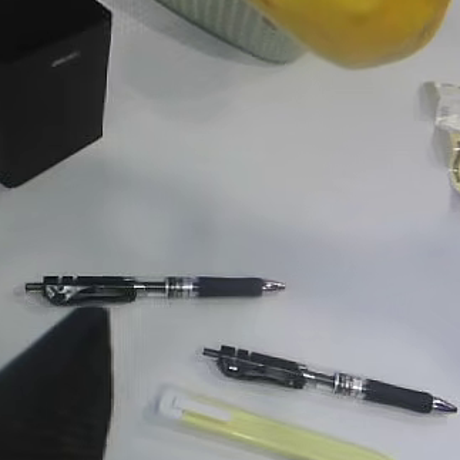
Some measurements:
Left of the end effector or right of it, where's the black pen seen at x=61, y=289?
(A) right
(B) left
(B)
Along the approach direction, how far must the gripper still advance to reach the black pen seen at x=61, y=289?
(A) 19.3 inches
(B) 6.3 inches
(C) 9.1 inches
(D) 13.2 inches
(C)
